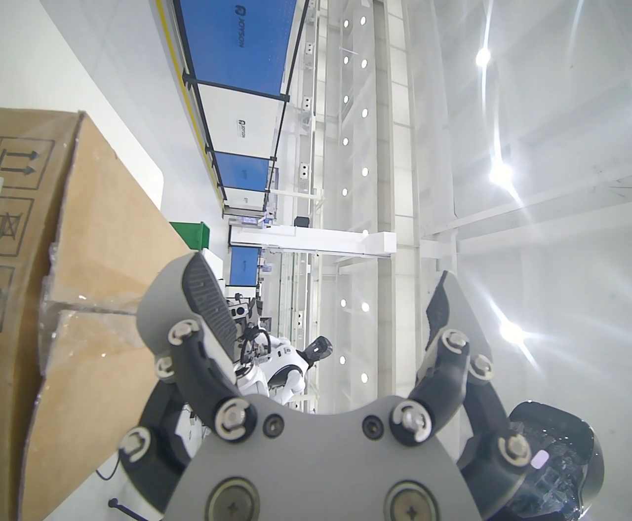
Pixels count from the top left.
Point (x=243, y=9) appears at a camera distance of 1.79m.
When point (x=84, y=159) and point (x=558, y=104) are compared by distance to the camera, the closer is point (x=84, y=159).
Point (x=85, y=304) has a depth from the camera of 0.14m.
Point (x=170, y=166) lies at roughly 2.43m from the camera.
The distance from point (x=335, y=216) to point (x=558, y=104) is 5.04m.
